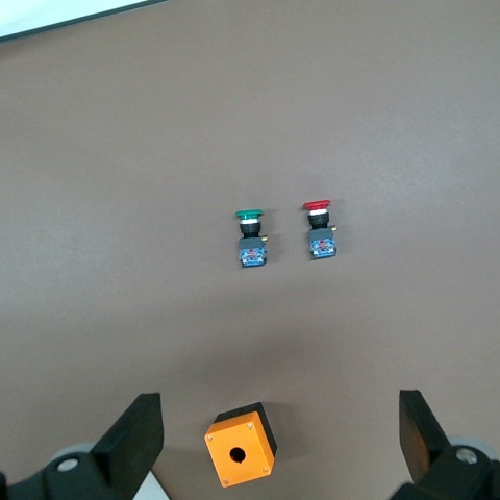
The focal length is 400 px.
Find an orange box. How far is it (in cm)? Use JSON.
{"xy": [241, 445], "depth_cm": 54.3}
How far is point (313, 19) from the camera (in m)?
0.557
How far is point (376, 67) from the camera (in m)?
0.556
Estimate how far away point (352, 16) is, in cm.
55.3
